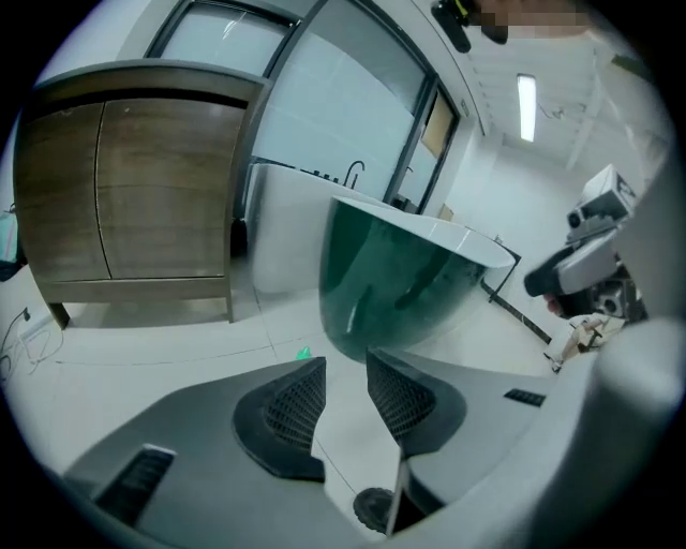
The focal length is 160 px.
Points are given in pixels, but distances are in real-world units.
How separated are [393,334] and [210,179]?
1.983 feet

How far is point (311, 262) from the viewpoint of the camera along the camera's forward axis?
75.9cm

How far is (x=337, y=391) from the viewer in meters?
0.44

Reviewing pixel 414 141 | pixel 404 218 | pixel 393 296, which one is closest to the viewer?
pixel 393 296

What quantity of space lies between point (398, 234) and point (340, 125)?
146.7 centimetres

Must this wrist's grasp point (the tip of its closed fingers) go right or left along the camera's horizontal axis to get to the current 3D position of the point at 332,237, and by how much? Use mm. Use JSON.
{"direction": "left", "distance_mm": 38}

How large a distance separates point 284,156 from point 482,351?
202.9 centimetres

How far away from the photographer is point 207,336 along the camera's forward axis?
1.394 feet

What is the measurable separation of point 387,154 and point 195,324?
6.926ft

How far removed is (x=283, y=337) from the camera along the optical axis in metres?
0.55

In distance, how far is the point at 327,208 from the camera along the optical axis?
657mm

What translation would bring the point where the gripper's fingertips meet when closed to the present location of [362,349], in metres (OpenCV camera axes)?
(0.052, 0.198, 0.393)

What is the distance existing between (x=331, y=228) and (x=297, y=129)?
1194mm

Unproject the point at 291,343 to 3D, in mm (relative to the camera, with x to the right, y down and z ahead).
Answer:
(-191, 255, 539)

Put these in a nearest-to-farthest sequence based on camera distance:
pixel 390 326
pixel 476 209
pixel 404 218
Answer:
pixel 390 326 < pixel 404 218 < pixel 476 209

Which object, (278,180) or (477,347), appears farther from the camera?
(477,347)

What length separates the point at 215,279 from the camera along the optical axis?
15.96 inches

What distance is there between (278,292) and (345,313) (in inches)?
17.02

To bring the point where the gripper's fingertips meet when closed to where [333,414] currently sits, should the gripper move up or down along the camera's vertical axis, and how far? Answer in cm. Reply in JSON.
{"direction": "down", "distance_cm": 35.0}

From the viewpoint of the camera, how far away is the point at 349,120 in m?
1.14

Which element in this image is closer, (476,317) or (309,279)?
(309,279)

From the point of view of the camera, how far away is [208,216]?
1.049 feet

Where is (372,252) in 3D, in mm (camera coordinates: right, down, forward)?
(60, -43, 344)

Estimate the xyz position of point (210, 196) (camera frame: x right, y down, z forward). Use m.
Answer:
(-0.316, -0.179, 0.300)

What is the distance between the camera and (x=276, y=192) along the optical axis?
543 mm

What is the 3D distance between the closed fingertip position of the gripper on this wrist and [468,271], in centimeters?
31.6

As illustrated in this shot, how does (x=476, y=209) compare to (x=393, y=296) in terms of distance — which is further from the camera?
(x=476, y=209)
